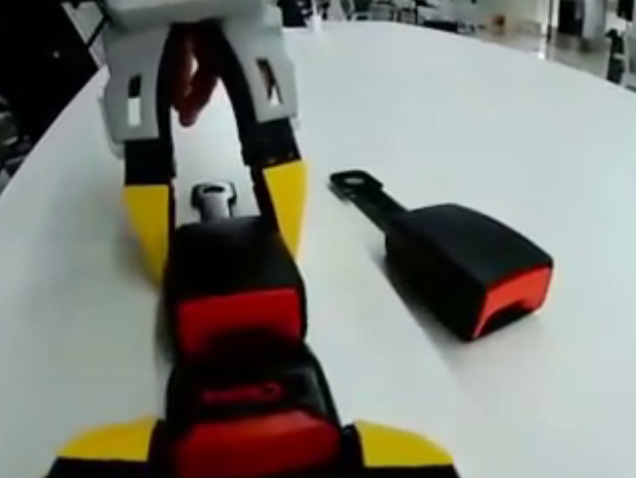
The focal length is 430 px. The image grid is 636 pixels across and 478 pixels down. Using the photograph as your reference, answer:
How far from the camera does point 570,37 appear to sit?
4406 mm

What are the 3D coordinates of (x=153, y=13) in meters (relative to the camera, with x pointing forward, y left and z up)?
(0.156, 0.068, 0.100)

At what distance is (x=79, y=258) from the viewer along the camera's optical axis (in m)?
0.201

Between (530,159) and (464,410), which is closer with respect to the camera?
(464,410)

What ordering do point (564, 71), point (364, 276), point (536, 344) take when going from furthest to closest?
1. point (564, 71)
2. point (364, 276)
3. point (536, 344)

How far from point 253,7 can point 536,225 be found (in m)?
0.206

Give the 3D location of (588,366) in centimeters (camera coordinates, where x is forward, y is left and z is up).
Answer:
(15.0, -12.0, -5.3)

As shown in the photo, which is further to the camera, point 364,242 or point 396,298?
point 364,242

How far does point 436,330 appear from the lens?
17.0cm

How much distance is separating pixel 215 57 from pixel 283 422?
179 mm

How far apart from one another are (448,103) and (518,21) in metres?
5.663

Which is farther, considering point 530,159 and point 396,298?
point 530,159

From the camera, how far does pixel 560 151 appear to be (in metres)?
0.362

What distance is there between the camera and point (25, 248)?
207mm

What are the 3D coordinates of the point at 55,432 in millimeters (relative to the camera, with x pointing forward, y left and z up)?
(115, 88, -69)

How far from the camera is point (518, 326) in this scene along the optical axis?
172 mm

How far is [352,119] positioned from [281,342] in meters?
0.306

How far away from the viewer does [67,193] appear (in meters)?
0.265

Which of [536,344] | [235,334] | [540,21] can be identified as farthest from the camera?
[540,21]

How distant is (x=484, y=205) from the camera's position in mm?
262

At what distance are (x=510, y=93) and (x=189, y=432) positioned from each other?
61.4 cm

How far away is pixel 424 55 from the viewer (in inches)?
31.20

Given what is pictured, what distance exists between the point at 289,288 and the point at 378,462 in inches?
2.74
